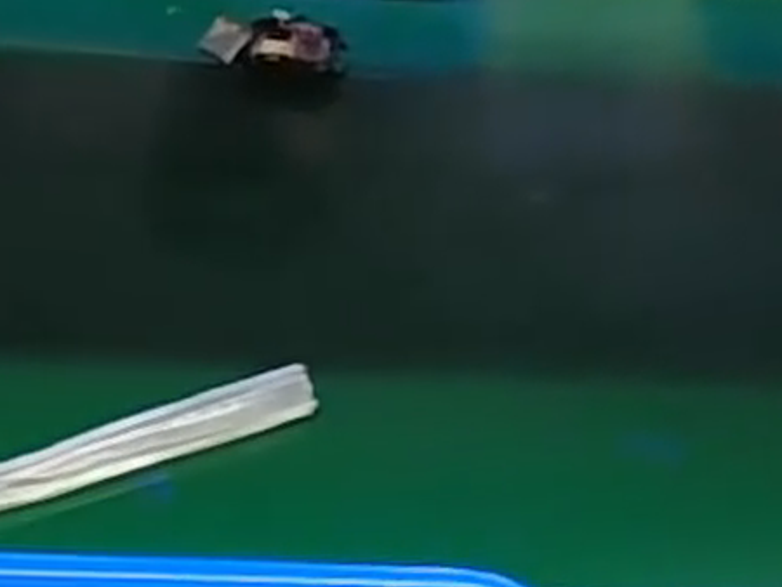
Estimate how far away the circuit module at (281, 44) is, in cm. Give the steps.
Edge pixels: (204, 33), (346, 51)
Real span: about 6.4 cm
Span in the image = sqrt((346 - 204)^2 + (51 - 33)^2) = 143 px
Focal length: about 1330 px
Depth = focal length * real span / span in the image = 1330 * 6.4 / 143 = 59.5 cm
